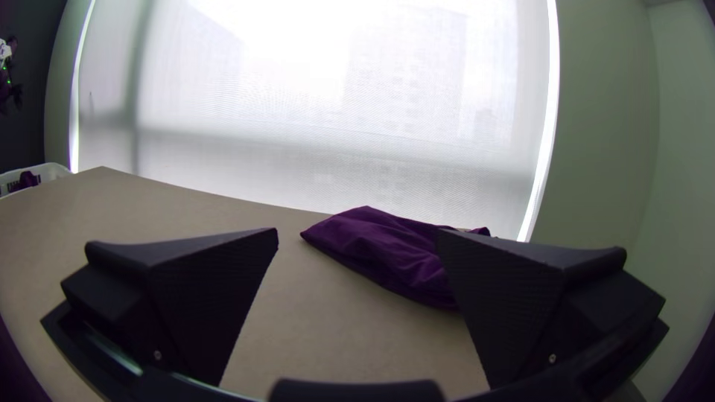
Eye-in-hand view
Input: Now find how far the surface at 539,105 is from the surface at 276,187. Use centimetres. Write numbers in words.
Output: seventy-nine centimetres
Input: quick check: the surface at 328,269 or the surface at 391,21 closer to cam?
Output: the surface at 328,269
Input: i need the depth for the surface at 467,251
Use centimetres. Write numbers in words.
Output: eight centimetres
